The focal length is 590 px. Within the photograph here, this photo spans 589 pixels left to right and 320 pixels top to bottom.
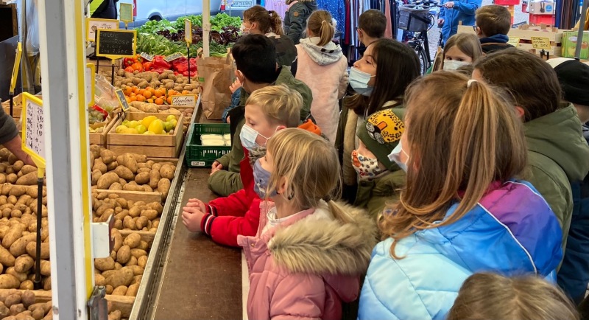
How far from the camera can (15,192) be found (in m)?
3.29

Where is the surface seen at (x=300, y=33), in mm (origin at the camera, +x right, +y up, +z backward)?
(87, 1760, -8180)

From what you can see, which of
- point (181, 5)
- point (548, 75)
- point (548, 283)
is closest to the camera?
point (548, 283)

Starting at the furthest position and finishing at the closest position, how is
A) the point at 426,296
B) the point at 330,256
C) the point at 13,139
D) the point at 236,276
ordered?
1. the point at 13,139
2. the point at 236,276
3. the point at 330,256
4. the point at 426,296

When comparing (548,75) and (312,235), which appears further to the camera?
(548,75)

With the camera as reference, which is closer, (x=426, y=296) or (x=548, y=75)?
(x=426, y=296)

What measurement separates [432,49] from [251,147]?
34.9 ft

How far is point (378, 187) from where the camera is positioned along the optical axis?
228 centimetres

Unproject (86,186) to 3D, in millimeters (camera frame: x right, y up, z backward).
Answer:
(-468, -59, -1321)

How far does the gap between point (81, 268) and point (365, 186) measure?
50.7 inches

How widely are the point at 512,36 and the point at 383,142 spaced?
517 cm

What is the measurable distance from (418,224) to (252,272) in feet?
2.23

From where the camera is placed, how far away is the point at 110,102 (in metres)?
4.36

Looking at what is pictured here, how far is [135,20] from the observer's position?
1305 centimetres

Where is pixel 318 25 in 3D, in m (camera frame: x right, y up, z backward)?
(0.21, 1.19, -5.21)

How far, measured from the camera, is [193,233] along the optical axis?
2762mm

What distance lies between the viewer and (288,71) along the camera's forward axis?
3.57 m

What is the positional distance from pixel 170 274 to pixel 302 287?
879 millimetres

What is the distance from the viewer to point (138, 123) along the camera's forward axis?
4180 millimetres

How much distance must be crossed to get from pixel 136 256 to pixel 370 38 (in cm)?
396

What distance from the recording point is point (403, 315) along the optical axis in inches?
54.4

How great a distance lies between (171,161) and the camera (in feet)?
12.4

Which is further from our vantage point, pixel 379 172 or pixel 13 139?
pixel 13 139
